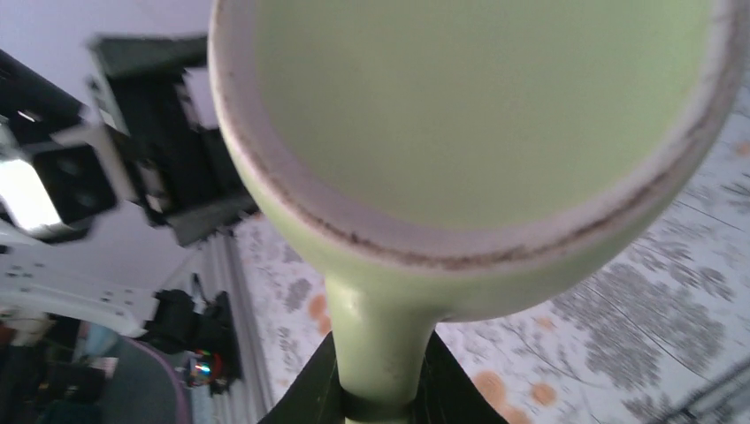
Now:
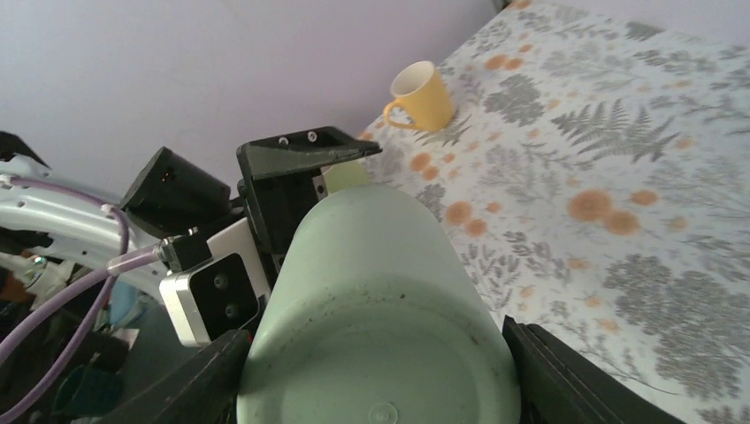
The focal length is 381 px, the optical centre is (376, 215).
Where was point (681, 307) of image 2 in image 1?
[608, 300]
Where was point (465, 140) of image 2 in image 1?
hidden
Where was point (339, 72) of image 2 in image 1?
hidden
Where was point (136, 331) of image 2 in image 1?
[114, 359]
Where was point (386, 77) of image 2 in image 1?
hidden
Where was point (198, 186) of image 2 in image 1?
moved
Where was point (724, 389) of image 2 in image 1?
[644, 377]
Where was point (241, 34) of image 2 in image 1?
hidden
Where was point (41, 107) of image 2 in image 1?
out of view
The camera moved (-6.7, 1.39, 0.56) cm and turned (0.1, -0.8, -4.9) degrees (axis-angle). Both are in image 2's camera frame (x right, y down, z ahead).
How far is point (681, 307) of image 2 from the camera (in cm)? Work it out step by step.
Match in image 1: (608, 300)
Lens distortion: small
Without the rotation = (608, 300) rotated by (-0.1, 0.8, 4.9) degrees = (607, 321)
Parallax in x = 607 - 681 = -74 px
Pixels from centre = 607 - 376 = 231 px
Depth = (focal length × move right - pixels from centre × move ahead) / parallax = (381 × (-6.7) - 231 × 0.56) / (-74) = (-2552.7 - 129.36) / (-74) = -2682.06 / (-74) = 36.2 cm
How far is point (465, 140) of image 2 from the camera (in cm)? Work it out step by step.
Match in image 1: hidden, so can't triangulate
Estimated depth ≈ 63.2 cm
